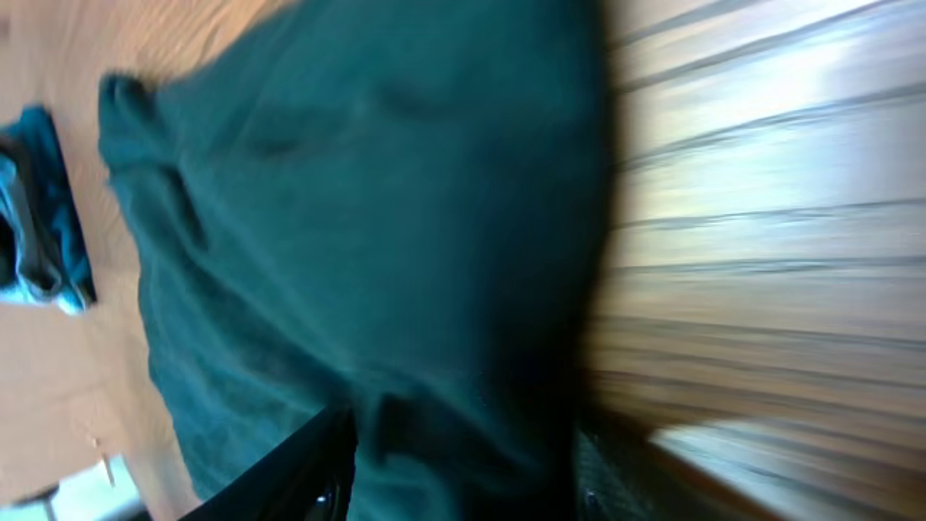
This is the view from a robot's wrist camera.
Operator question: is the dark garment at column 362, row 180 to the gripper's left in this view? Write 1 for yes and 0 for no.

1

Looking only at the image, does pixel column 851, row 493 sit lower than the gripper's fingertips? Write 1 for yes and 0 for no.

1.

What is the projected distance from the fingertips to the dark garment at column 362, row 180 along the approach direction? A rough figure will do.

Estimated 38 mm.

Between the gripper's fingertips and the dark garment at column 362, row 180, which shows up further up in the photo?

In the photo, the dark garment at column 362, row 180 appears further up.

